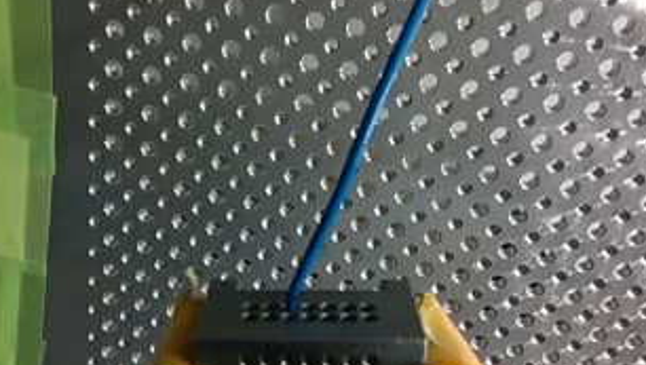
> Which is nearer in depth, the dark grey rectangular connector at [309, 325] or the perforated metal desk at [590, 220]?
the dark grey rectangular connector
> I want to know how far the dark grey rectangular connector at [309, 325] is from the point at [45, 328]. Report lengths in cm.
33.4 centimeters
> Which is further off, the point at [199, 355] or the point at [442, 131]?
the point at [442, 131]
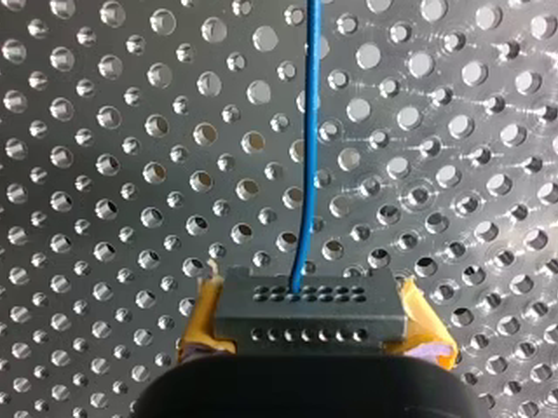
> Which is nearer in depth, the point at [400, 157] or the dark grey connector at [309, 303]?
the dark grey connector at [309, 303]
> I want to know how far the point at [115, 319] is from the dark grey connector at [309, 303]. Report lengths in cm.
16.0 centimeters
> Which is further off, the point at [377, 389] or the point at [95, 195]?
the point at [95, 195]
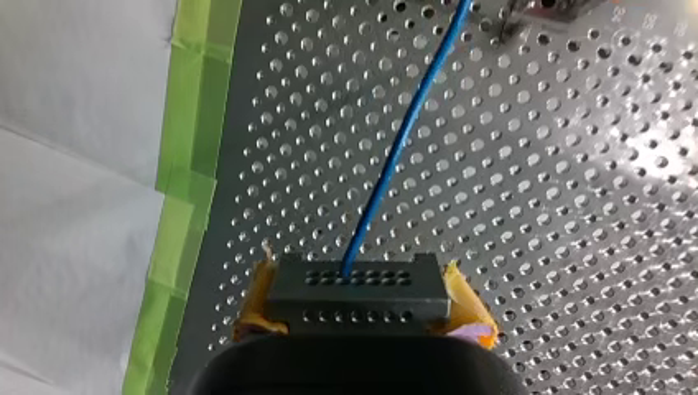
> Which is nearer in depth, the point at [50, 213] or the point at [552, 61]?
the point at [552, 61]
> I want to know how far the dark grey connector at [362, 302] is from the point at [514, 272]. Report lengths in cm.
28.9 centimeters
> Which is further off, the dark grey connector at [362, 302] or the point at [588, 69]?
the point at [588, 69]
